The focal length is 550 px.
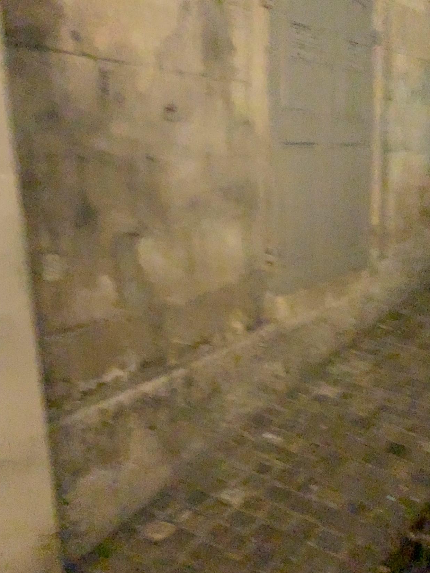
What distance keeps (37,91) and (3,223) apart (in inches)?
18.1

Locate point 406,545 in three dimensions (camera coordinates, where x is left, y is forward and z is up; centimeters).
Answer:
(-67, 194, -91)

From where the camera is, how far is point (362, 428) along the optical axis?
2.60 metres

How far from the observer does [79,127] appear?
189cm

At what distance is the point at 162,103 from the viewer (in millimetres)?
2187

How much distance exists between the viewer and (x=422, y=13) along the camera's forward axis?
423 cm

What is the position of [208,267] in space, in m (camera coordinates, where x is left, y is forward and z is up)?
(0.03, 2.53, 0.09)

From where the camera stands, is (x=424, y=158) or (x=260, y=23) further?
(x=424, y=158)

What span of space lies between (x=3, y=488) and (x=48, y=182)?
976 mm

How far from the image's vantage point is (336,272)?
11.6ft

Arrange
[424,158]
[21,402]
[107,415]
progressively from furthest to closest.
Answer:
[424,158]
[107,415]
[21,402]

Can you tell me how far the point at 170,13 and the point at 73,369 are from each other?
4.65ft

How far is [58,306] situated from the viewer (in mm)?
1892

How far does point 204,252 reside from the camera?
8.17 ft

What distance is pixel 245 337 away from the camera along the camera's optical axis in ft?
9.19

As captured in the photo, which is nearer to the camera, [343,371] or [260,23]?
[260,23]

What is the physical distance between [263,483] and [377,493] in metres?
0.45

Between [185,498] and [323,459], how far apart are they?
2.06 ft

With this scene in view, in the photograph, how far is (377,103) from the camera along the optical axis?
381cm

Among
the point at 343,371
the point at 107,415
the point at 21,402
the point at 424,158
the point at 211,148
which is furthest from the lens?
the point at 424,158

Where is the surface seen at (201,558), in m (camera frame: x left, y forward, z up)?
(0.05, 1.91, -0.94)

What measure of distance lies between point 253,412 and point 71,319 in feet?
3.99

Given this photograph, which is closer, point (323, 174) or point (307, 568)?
point (307, 568)
